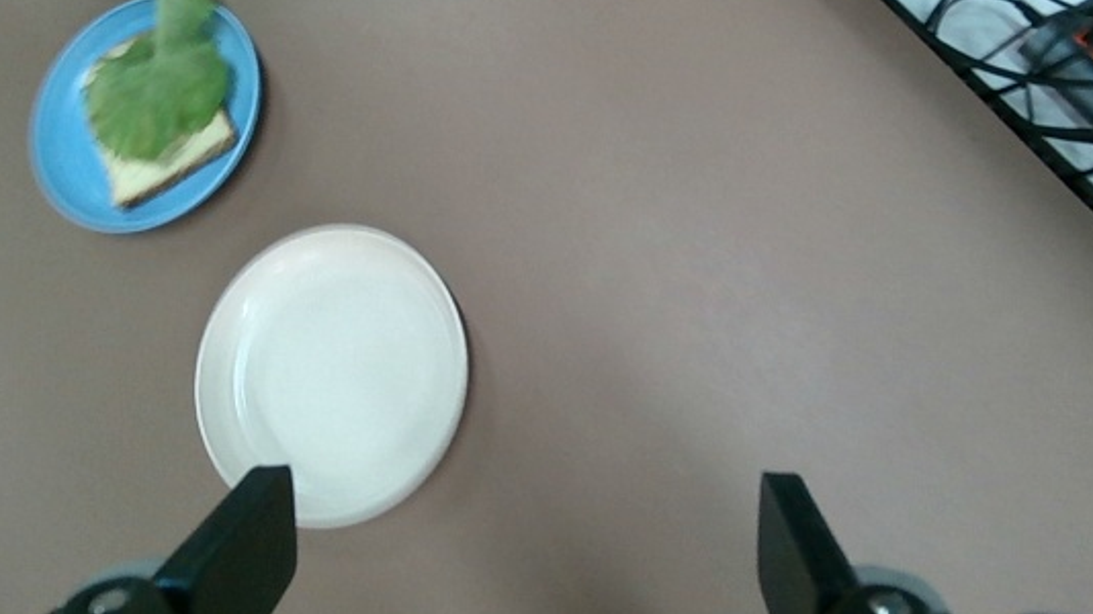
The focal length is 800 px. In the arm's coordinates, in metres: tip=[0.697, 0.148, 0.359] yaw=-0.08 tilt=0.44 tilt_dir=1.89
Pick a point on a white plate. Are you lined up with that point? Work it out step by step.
White plate: at (332, 351)
Where the gripper would land: (671, 452)
Error right in the image ≈ -0.234 m
Error up in the image ≈ 0.071 m
Image right, in the arm's axes = (cos(yaw), sin(yaw)) = (cos(-0.08), sin(-0.08)) = (0.997, -0.080)
Image up, in the arm's axes = (-sin(yaw), cos(yaw)) = (0.080, 0.997)
Move = error right × image right + error up × image up = -0.234 × (0.997, -0.080) + 0.071 × (0.080, 0.997) = (-0.228, 0.090) m
Goal = tip + move = (0.697, 0.148) + (-0.228, 0.090) = (0.469, 0.238) m
Distance to move = √((-0.228)² + 0.090²) = 0.245 m
Lined up (within 0.02 m)? 0.245 ≥ 0.02, so no
